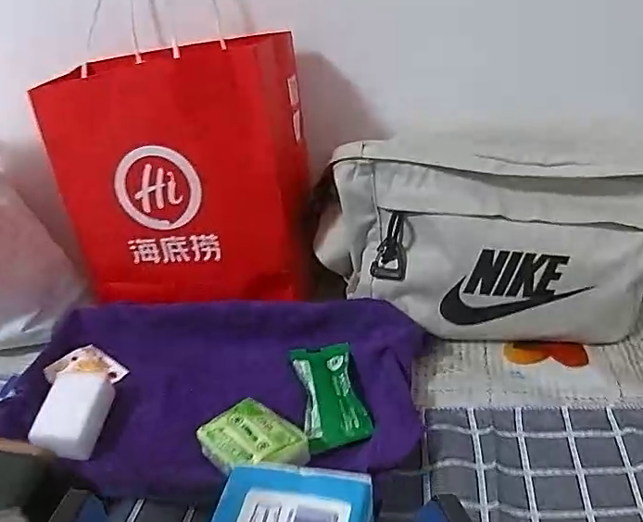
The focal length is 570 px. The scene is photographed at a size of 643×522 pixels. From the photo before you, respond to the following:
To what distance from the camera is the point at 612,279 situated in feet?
1.54

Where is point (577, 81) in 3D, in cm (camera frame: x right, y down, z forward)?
(27.0, -19.6, 54.1)

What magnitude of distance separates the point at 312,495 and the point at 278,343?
0.23 m

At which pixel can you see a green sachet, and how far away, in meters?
(332, 397), 0.455 meters

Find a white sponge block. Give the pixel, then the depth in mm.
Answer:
(70, 417), 421 mm

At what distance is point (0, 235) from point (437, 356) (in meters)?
0.44

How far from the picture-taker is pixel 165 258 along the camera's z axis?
548mm

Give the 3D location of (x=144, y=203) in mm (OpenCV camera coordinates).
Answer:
(-164, -57, 519)

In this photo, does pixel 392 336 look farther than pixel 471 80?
No

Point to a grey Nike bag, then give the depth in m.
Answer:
[510,244], 0.476 m

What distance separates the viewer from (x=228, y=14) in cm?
54.3

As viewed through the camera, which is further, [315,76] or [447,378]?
[315,76]

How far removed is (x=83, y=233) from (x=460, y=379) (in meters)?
0.40

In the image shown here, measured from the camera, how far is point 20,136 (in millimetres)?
619

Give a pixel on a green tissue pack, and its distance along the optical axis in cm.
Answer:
[253, 436], 40.2 cm

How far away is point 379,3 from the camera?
0.53 m

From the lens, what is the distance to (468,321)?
50.4cm

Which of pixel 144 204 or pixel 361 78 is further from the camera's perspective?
pixel 361 78

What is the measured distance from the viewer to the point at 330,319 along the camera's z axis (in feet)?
1.73

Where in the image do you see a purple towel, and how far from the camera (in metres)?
(214, 374), 0.505 metres

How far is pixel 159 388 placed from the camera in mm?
493

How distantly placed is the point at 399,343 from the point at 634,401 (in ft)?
0.71
